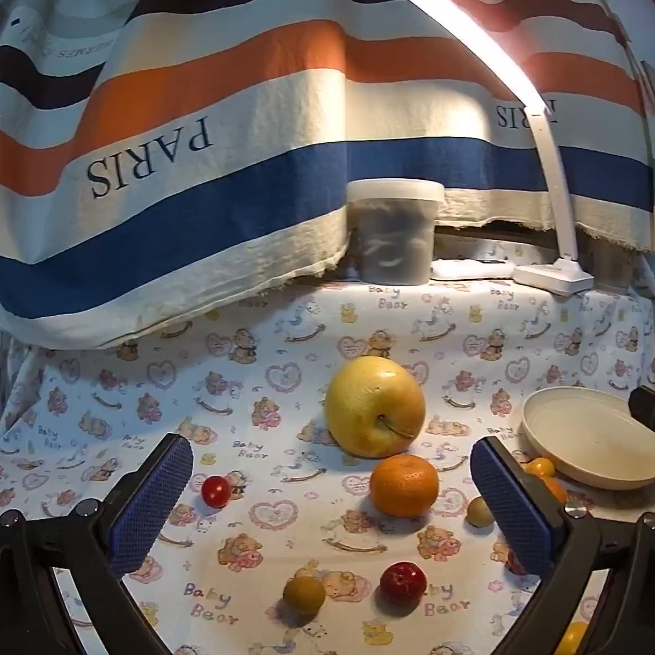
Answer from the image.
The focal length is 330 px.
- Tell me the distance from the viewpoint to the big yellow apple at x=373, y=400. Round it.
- 26 centimetres
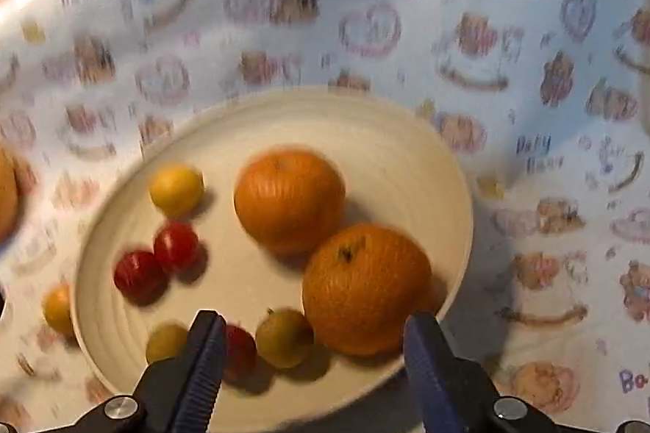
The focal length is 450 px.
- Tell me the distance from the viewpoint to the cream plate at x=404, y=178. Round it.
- 22 centimetres
